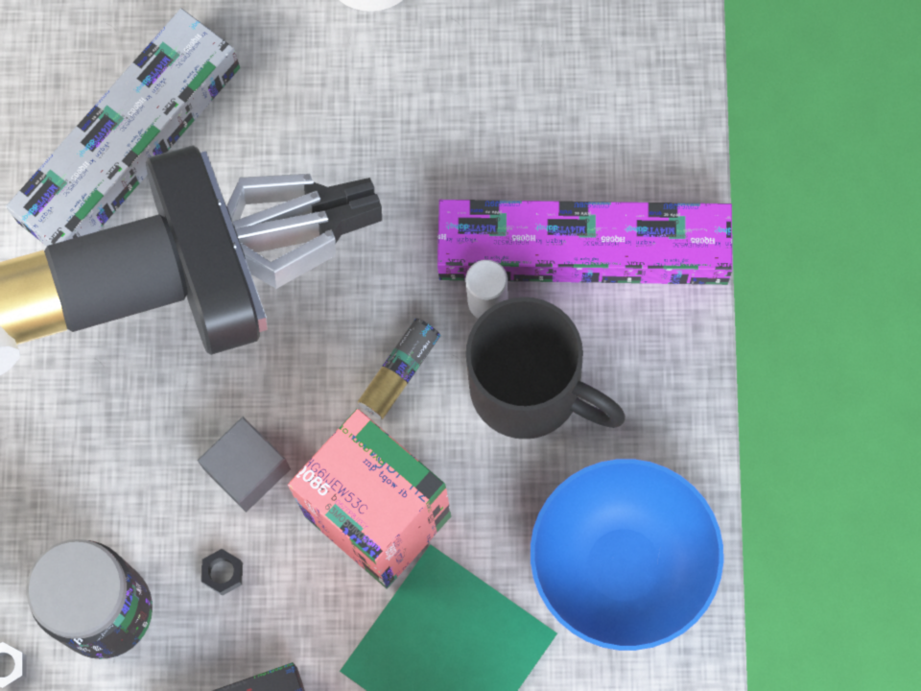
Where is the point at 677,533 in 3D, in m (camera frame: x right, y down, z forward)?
(0.143, 0.124, 1.516)

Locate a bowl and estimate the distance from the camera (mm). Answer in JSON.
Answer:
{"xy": [626, 555], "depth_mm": 1520}

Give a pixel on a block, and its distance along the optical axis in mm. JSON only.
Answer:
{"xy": [244, 464], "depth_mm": 1509}

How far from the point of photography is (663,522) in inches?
59.84

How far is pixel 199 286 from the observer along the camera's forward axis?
4.647 feet

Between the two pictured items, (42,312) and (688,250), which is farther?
(688,250)

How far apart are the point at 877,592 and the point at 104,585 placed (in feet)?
3.955

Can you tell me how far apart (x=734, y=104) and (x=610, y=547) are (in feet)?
3.733

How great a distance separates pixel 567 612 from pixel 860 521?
1.017 meters

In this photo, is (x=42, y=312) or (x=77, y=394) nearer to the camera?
(x=42, y=312)

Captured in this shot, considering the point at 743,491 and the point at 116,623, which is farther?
the point at 743,491

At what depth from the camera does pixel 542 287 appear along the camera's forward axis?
1.572m

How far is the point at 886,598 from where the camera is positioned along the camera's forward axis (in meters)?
2.423

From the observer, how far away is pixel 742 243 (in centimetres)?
252.5

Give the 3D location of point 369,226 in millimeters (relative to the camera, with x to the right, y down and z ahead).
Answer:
(-63, -82, 1586)

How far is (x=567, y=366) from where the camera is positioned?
1.553 m

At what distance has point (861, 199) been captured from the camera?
253.3 cm

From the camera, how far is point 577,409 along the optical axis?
5.002 ft

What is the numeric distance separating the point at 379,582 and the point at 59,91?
0.418 meters
